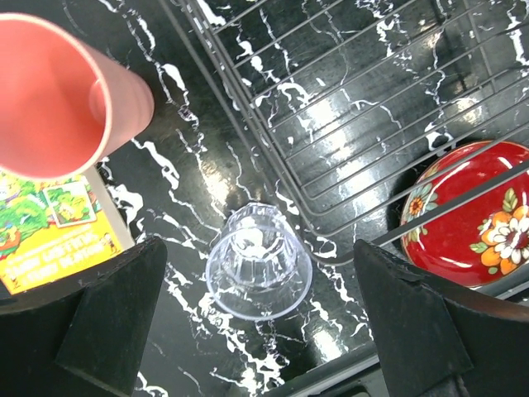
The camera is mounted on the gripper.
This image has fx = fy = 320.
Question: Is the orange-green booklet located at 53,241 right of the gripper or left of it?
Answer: left

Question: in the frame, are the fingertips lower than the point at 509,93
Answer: yes

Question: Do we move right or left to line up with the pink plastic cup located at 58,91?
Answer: left

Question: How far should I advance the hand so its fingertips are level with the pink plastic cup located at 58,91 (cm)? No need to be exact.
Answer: 15

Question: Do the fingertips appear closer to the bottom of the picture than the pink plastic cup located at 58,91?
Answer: yes

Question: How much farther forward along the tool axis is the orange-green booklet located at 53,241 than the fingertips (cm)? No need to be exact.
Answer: 9

